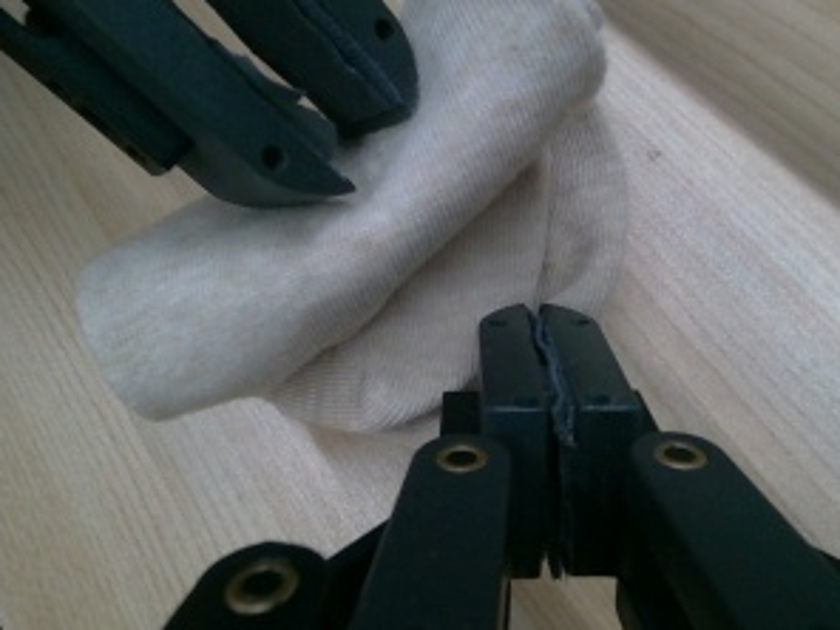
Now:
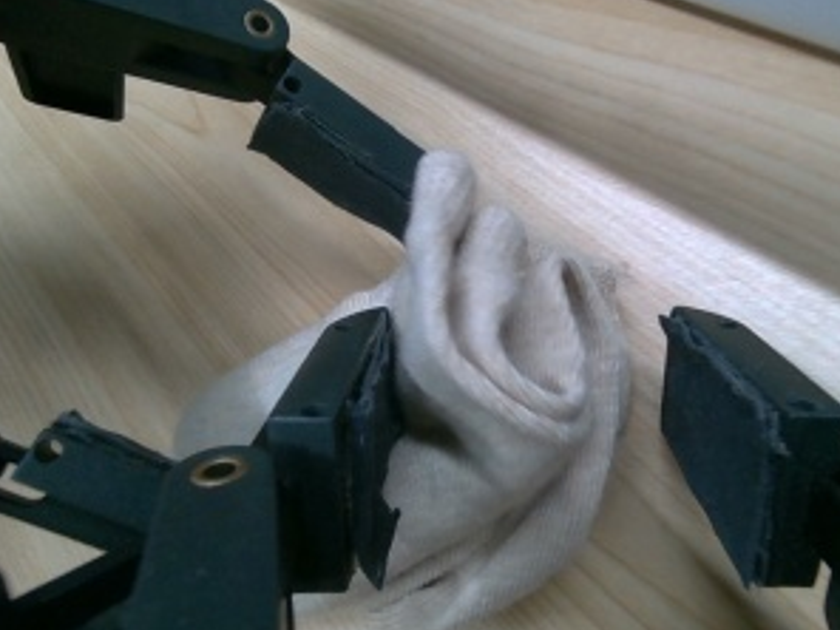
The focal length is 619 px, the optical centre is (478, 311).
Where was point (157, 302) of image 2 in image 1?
hidden
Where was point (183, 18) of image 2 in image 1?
out of view
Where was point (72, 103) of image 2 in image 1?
moved
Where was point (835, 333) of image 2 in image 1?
out of view
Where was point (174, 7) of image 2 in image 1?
out of view
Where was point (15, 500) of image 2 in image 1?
on the gripper
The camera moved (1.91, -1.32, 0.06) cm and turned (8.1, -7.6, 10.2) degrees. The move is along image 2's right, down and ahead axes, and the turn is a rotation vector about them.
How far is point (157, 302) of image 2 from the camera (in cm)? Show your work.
In image 1: hidden, so can't triangulate
Depth ≈ 16.8 cm
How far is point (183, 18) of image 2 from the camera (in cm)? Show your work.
In image 1: out of view, so can't triangulate
Depth ≈ 9.4 cm
